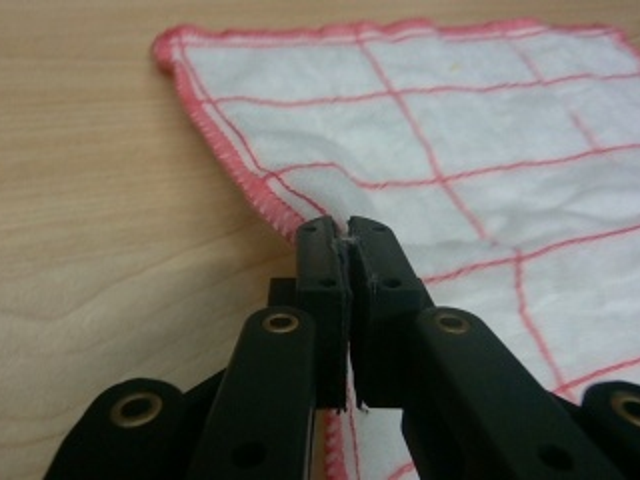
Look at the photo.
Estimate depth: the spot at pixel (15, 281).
114 millimeters

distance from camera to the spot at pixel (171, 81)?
165 millimeters

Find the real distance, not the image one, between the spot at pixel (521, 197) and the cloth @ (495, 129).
38 millimeters

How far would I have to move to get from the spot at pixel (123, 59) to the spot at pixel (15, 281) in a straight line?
96 millimeters

